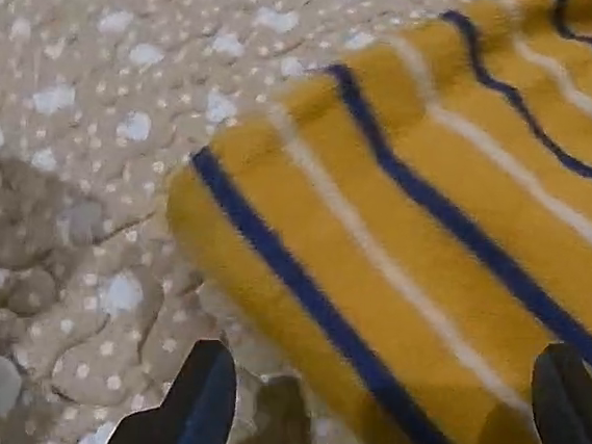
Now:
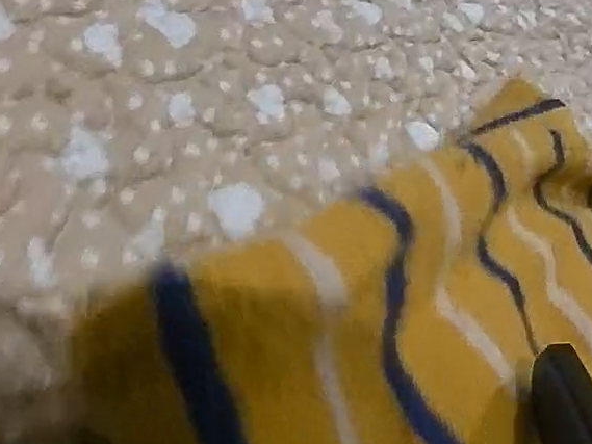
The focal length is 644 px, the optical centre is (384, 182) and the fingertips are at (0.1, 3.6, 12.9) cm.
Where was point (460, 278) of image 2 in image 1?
[459, 97]
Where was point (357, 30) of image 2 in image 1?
out of view
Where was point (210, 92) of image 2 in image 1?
[313, 51]
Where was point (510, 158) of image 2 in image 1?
[487, 10]
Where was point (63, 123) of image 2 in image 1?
[204, 94]
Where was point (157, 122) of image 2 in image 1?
[271, 78]
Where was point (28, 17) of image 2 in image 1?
[173, 46]
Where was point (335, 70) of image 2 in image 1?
[422, 8]
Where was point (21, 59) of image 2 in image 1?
[171, 68]
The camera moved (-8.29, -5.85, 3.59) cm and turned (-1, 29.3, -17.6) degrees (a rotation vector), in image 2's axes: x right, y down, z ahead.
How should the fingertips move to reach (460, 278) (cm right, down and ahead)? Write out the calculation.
Same point in image 1: (459, 97)
Lens distortion: small
Without the rotation = (459, 97) rotated by (1, -29.3, 17.6) degrees = (148, 55)
Shift in x = 148 − 460 = -312 px
Pixels from centre = 148 − 384 = -236 px
Depth = (focal length × move right − pixels from centre × move ahead) / shift = (644 × (-8.29) − (-236) × 3.59) / (-312) = (-5338.76 − (-847.24)) / (-312) = -4491.52 / (-312) = 14.4 cm
Right of the camera = (x − centre x) × depth / focal length = (460 − 384) × 14.4 / 644 = 1.7 cm
Down from the camera = (y − centre y) × depth / focal length = (278 − 182) × 14.4 / 644 = 2.1 cm
Offset = (right, down, depth) − fingertips = (1.7, 2.1, 14.4) − (0.1, 3.6, 12.9) = (1.6, -1.5, 1.5) cm
Between the fingers? no
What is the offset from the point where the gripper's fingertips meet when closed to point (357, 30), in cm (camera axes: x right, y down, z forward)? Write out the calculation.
Same point in image 1: out of view, so can't triangulate
Depth ≈ 25.9 cm
Right of the camera = (x − centre x) × depth / focal length = (357 − 384) × 25.9 / 644 = -1.1 cm
Down from the camera = (y − centre y) × depth / focal length = (30 − 182) × 25.9 / 644 = -6.1 cm
Offset = (right, down, depth) − fingertips = (-1.1, -6.1, 25.9) − (0.1, 3.6, 12.9) = (-1.2, -9.7, 13.0) cm
Between the fingers? no
